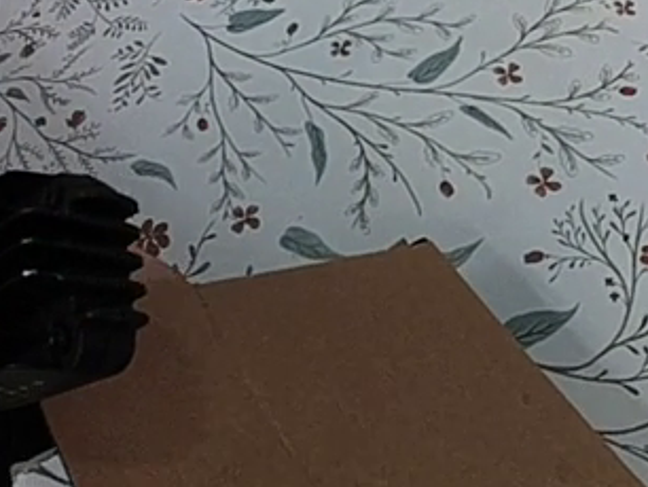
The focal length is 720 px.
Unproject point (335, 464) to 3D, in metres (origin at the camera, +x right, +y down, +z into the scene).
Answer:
(0.002, 0.054, 0.173)

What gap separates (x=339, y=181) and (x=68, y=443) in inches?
7.80

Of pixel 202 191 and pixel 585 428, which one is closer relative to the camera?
pixel 585 428

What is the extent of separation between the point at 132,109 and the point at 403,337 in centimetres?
22.7

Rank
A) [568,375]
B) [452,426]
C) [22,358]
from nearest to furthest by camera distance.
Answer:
[22,358]
[452,426]
[568,375]

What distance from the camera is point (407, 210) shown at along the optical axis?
1.011 feet

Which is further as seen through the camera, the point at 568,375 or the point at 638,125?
the point at 638,125

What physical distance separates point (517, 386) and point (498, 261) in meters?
0.085

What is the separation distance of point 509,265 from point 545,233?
0.068ft

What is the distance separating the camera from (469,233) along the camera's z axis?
0.296 metres

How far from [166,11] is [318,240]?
18.7 cm

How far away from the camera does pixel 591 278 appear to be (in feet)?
0.898

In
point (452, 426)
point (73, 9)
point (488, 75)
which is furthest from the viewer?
point (73, 9)

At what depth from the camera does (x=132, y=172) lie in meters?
0.354

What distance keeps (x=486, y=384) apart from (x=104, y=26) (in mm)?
322

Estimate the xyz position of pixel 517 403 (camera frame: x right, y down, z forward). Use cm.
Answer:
(5.6, 4.8, 20.5)

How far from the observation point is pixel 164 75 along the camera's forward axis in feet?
1.247

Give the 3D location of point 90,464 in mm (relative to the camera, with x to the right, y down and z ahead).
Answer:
(-52, 48, 148)

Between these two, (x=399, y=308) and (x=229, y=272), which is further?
(x=229, y=272)

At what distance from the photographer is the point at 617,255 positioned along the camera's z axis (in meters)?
0.275

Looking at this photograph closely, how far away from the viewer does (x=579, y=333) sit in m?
0.266

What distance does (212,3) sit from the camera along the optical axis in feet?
1.309

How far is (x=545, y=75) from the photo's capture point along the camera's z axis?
1.061 feet
